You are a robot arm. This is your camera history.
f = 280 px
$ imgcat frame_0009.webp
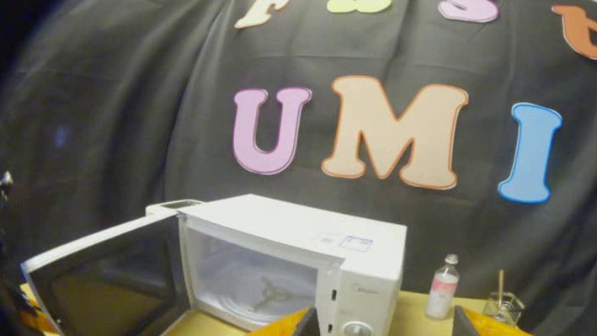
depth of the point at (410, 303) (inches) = 24
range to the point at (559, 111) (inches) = 19
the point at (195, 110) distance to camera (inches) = 35
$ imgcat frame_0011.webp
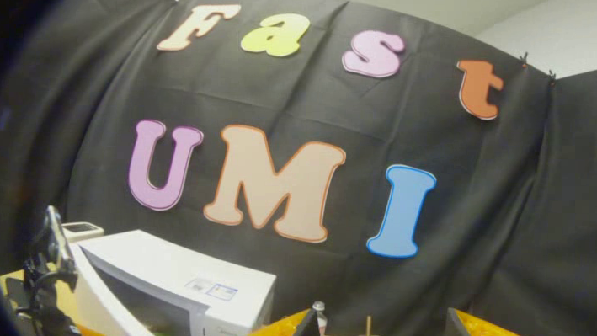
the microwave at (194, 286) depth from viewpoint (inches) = 18
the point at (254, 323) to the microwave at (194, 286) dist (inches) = 6
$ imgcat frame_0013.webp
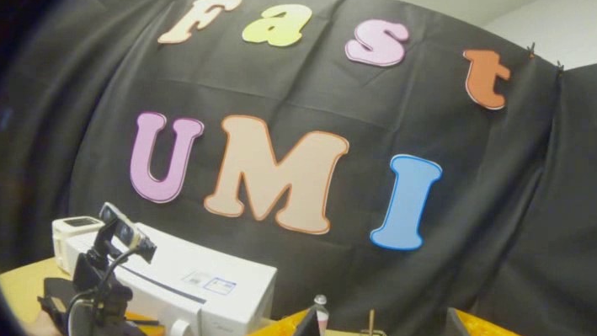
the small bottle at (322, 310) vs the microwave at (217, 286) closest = microwave
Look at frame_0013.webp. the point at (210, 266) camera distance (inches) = 22
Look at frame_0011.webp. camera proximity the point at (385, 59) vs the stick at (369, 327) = stick at (369, 327)
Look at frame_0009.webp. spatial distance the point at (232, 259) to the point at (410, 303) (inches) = 20
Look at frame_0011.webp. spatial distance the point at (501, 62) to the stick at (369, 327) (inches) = 47
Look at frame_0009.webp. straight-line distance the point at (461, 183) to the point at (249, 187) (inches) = 25
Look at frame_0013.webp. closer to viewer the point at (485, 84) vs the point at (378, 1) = point at (485, 84)
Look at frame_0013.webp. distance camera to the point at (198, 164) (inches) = 31
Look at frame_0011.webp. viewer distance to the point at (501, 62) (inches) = 30
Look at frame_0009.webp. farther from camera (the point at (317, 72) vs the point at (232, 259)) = point at (317, 72)
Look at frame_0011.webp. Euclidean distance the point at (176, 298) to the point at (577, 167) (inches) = 43
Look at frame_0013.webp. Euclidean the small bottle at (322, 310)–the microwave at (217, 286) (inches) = 13
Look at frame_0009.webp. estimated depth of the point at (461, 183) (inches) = 25
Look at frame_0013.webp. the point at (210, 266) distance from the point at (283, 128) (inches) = 18
